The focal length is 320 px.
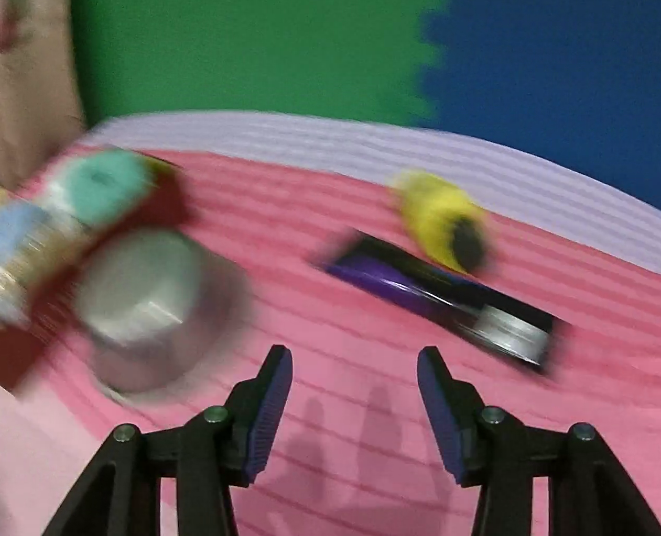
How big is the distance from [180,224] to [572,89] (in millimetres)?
445

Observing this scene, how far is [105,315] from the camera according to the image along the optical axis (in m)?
0.139

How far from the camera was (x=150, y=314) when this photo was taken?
0.141 m

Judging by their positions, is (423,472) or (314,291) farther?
(314,291)

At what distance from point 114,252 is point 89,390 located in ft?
0.294

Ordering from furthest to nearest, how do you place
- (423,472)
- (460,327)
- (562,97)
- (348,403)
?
(562,97)
(460,327)
(348,403)
(423,472)

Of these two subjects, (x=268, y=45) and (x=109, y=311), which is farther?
(x=268, y=45)

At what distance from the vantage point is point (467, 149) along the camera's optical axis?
32.9 cm

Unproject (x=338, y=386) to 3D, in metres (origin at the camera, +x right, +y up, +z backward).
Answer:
(0.004, -0.061, -0.158)

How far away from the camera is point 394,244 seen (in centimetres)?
21.6

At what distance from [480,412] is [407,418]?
80 mm

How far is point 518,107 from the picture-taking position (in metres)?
0.305

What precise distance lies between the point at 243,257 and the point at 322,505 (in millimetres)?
169

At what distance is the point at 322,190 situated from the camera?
283 millimetres

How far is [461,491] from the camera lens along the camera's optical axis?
114 millimetres

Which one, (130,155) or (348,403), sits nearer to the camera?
(348,403)

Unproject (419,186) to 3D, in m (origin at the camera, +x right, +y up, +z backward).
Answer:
(0.065, 0.061, -0.227)

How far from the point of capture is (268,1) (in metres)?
0.320

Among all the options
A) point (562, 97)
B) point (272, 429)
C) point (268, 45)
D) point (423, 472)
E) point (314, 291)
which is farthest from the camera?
point (268, 45)

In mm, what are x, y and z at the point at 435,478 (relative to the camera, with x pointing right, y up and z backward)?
(47, -99, -121)

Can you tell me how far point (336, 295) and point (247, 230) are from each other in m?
0.097

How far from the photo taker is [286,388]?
0.110 metres

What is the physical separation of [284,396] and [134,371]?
90 mm
